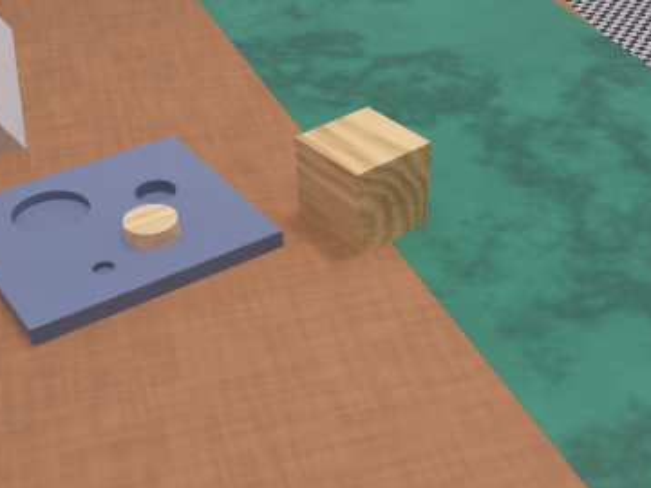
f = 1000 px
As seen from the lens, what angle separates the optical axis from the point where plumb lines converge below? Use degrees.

54

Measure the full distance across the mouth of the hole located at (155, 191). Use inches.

0.7

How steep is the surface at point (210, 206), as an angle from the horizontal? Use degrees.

0

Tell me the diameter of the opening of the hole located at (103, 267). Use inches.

0.3

